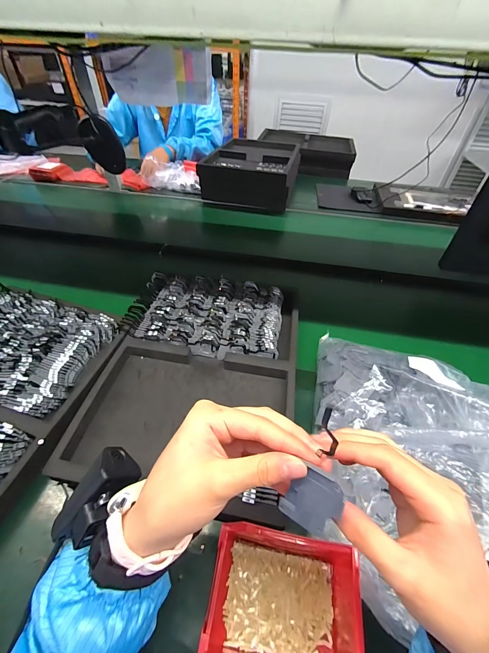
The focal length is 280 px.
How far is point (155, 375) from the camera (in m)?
0.46
